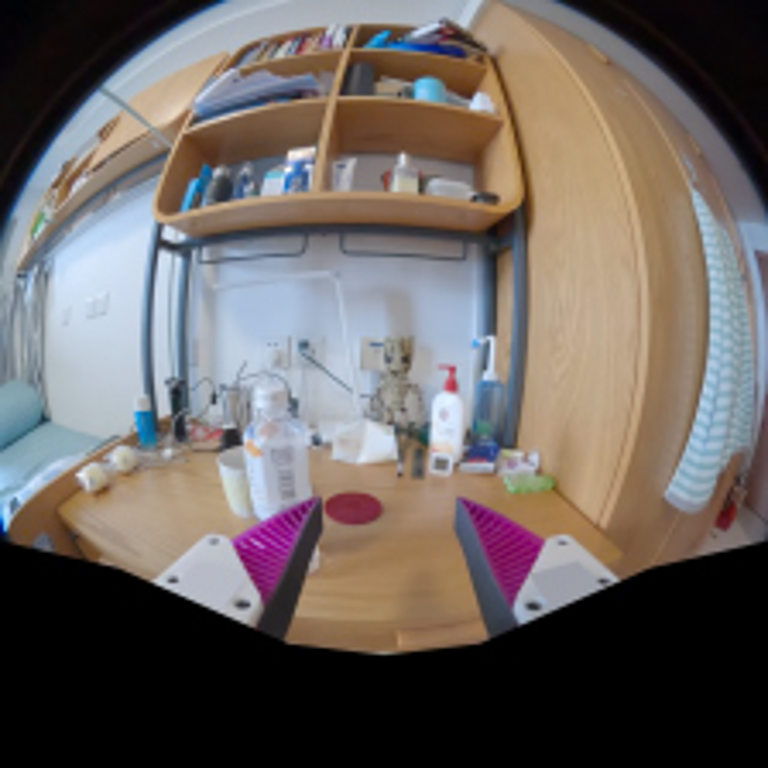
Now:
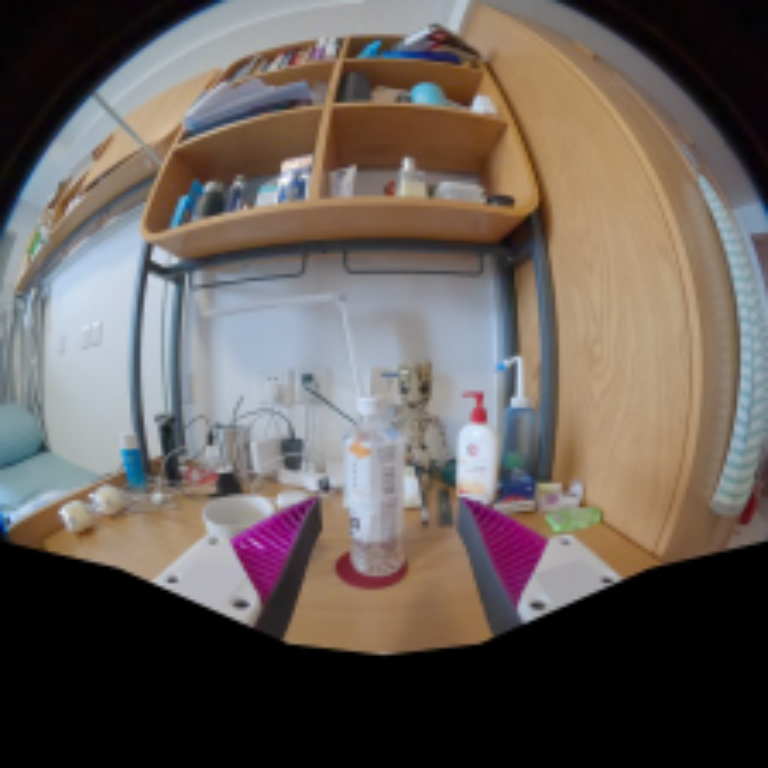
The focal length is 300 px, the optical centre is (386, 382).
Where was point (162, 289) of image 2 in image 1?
[170, 262]
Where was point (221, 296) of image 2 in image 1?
[226, 270]
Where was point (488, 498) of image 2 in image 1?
[454, 458]
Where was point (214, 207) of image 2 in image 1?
[223, 192]
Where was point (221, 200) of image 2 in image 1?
[229, 185]
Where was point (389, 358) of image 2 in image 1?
[377, 329]
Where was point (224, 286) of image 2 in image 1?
[230, 261]
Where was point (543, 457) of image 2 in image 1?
[508, 427]
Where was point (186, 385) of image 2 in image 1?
[192, 350]
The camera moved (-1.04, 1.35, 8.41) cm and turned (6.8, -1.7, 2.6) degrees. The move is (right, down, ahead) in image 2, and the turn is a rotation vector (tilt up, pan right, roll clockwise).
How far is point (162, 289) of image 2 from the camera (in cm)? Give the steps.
Match in image 1: (170, 262)
Lens distortion: too large to triangulate
Depth ≈ 66.7 cm
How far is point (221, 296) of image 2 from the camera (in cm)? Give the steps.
Match in image 1: (226, 270)
Lens distortion: too large to triangulate
Depth ≈ 67.4 cm
